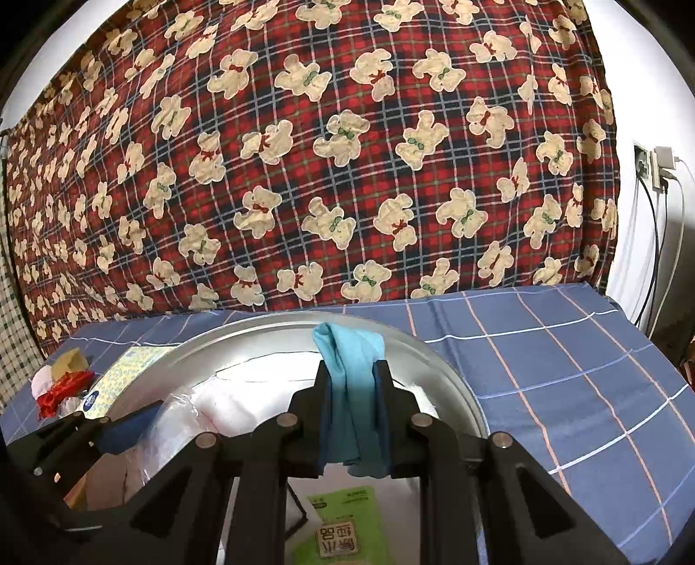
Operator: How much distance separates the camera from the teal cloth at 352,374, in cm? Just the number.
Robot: 10.4
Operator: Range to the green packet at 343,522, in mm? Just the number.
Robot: 103
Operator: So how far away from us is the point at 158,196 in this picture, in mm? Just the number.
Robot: 305
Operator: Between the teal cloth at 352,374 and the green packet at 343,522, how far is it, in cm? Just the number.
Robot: 8.6
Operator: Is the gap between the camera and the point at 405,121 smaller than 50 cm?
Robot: Yes.
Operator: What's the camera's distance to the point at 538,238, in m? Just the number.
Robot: 0.340
